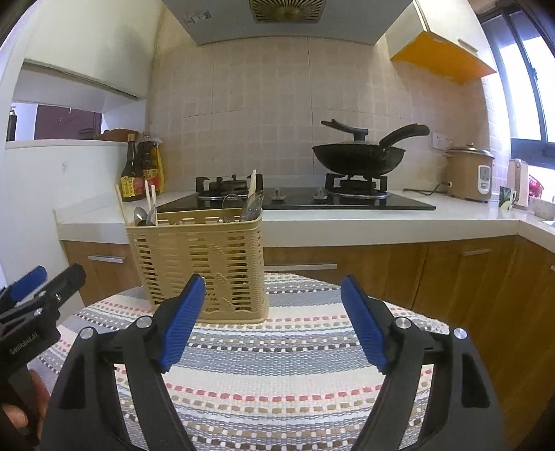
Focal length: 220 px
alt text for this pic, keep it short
Gripper facing a utensil basket in a kitchen
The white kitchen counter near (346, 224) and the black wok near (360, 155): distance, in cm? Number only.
27
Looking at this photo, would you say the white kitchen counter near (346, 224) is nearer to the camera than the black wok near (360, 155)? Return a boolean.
true
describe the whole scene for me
A kitchen seen from a low angle over a surface with a striped, patterned covering, where a tan slotted basket holds utensils. Behind it is a white counter with wooden cabinet fronts, a black gas hob with a wok on it, and a tiled wall. Black gripper fingers with blue pads reach in from the bottom, and a hand is partly visible at the lower left.
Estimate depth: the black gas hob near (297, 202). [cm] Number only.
50
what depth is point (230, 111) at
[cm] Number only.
87
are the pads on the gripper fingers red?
No, they're blue.
